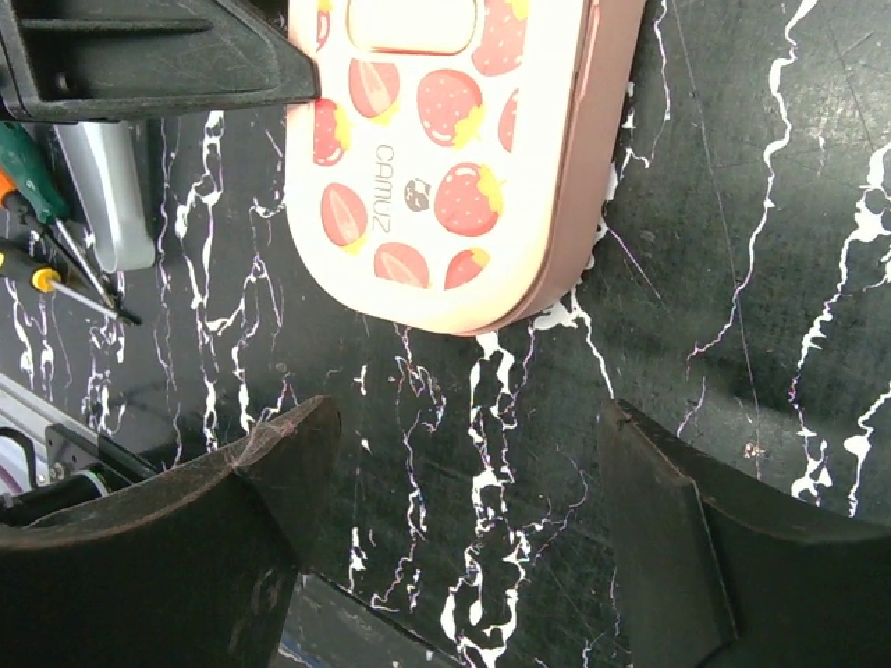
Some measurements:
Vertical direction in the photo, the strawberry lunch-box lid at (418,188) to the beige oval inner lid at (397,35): up.
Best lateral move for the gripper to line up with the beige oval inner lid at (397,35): left.
